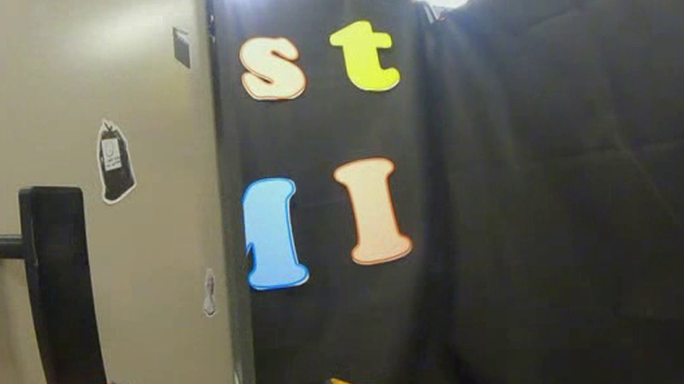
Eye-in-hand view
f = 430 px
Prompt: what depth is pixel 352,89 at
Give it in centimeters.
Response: 115 cm

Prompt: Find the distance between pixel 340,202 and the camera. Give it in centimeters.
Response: 106 cm

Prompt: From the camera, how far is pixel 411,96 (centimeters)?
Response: 119 cm

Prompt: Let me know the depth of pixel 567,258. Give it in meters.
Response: 0.83 m

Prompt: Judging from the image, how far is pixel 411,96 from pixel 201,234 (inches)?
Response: 38 in

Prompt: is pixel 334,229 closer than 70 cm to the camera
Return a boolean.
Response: false

